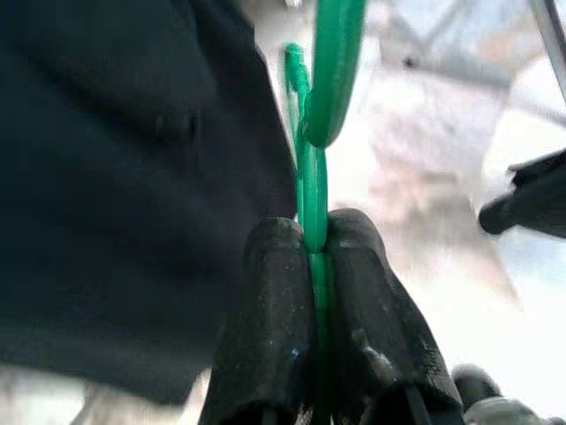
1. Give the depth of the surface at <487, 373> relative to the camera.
60.0 cm.
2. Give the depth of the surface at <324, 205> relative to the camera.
8.0 cm.
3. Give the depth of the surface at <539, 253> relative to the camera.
65.3 cm.
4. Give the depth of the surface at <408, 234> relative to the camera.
73.5 cm.
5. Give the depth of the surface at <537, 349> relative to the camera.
59.6 cm.
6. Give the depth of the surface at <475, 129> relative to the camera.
79.5 cm.
